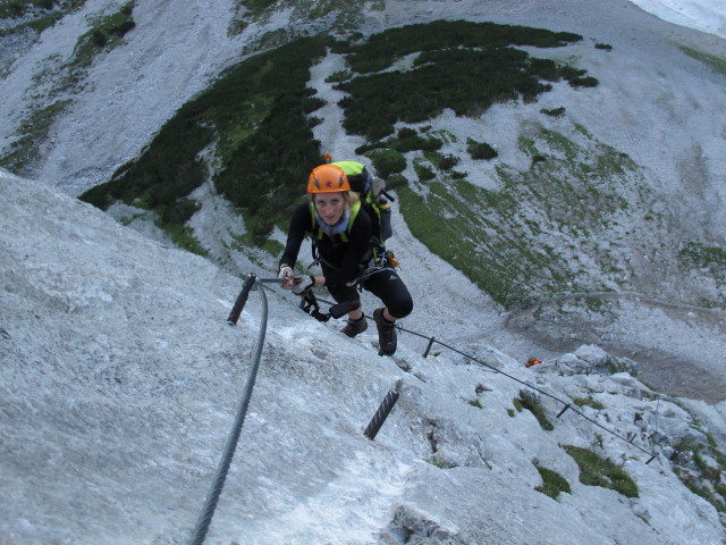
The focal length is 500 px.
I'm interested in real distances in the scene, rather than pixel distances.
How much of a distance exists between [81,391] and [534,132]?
29429 mm

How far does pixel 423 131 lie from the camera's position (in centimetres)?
3047

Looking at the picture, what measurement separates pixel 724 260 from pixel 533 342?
10.2m

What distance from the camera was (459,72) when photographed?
36250 mm

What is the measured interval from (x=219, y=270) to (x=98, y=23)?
188 feet

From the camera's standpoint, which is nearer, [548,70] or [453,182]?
[453,182]

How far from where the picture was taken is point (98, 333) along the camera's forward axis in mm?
6062

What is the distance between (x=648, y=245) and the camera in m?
23.1

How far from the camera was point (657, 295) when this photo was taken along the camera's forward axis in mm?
21047

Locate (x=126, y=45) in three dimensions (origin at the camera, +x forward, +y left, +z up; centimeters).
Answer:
(5119, 2439, 2334)

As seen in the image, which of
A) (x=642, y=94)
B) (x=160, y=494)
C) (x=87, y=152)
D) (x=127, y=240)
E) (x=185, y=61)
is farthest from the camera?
(x=185, y=61)

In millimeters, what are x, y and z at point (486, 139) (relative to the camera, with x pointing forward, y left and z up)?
(29547, -7327, 7934)

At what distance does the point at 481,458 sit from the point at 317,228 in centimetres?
472

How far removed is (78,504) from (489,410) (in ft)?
28.3

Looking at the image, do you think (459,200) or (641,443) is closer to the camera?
(641,443)

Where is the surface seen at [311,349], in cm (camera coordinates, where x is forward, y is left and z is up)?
(795, 83, -123)

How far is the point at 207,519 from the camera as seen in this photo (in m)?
3.22

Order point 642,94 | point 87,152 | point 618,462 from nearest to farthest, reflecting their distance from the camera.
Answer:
point 618,462, point 642,94, point 87,152

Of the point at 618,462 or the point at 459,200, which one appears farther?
the point at 459,200

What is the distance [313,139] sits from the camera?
31625mm

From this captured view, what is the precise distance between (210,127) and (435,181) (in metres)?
18.9

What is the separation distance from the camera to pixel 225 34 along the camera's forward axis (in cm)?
5234

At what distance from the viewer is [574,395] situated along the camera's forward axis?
14.7 m
